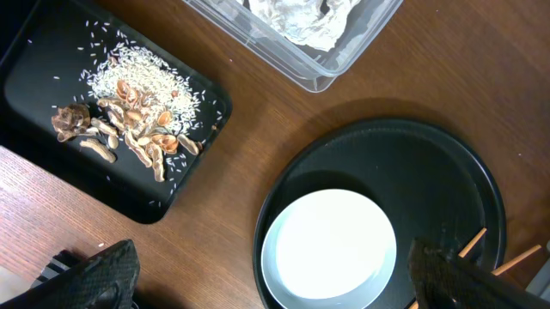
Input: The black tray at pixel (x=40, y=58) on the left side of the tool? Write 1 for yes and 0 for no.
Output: 1
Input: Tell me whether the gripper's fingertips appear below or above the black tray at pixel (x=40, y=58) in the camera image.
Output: The gripper's fingertips appear below the black tray at pixel (x=40, y=58) in the camera image.
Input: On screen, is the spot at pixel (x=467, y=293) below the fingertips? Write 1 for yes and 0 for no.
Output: 1.
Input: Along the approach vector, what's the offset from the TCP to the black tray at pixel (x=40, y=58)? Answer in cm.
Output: The black tray at pixel (x=40, y=58) is 27.3 cm ahead.
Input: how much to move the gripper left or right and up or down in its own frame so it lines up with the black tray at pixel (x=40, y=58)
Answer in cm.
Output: In the gripper's own frame, pointing the fingers straight at the black tray at pixel (x=40, y=58) calls for a shift of 27.9 cm left and 3.1 cm up.
